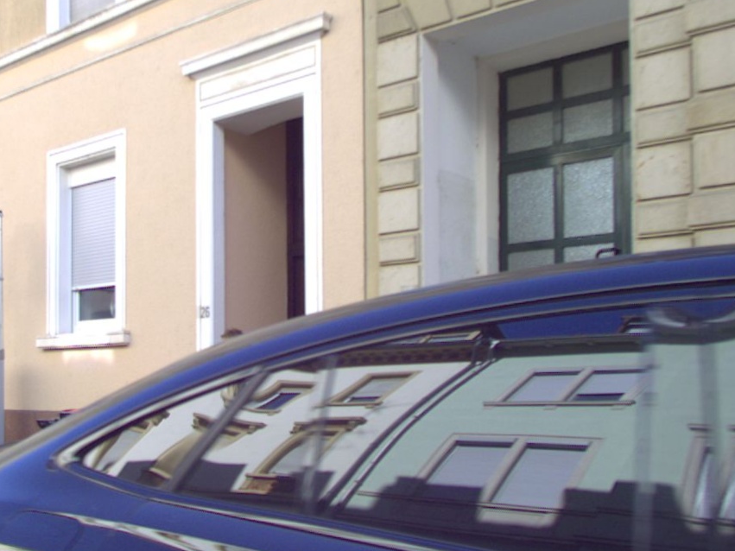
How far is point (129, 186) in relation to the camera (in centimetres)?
860

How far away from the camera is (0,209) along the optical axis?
9.72 metres

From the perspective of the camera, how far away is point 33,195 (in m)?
9.49

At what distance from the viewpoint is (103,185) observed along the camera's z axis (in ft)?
30.0

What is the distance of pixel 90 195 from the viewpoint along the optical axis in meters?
9.24

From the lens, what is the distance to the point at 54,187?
9318 mm
